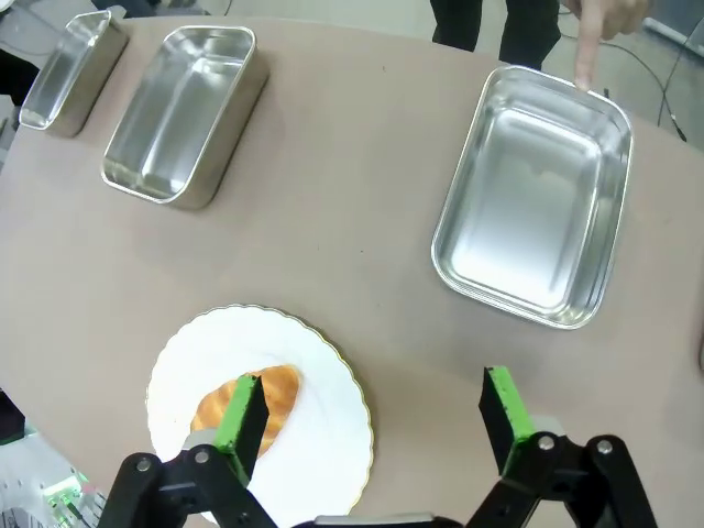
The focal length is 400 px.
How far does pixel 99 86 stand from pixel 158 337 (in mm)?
356

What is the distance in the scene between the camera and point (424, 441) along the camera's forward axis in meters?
0.302

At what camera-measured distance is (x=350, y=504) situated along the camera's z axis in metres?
0.293

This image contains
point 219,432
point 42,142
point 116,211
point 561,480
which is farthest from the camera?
point 42,142

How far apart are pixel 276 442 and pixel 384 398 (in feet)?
0.339

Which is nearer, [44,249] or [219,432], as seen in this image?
[219,432]

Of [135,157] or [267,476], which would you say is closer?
[267,476]

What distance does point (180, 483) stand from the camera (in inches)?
3.38

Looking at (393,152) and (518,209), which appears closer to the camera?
(518,209)

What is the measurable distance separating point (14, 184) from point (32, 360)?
11.03 inches

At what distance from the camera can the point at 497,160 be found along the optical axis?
0.311 metres

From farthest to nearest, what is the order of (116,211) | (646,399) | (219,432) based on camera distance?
(116,211) → (646,399) → (219,432)

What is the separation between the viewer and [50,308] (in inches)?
15.82

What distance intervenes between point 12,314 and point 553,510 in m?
0.702

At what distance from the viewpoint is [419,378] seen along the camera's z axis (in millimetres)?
308

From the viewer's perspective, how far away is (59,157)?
42.7cm

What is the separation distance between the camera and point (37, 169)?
1.436 feet

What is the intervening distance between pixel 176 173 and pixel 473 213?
0.293m

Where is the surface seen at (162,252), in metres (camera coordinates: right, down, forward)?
(-0.193, -0.020, 0.370)

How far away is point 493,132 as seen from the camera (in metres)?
0.313

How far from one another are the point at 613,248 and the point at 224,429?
26.5 centimetres

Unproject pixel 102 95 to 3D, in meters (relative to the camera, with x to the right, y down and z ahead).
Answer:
(-0.337, -0.240, 0.423)

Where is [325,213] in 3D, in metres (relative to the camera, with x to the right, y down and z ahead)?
(-0.024, -0.051, 0.339)
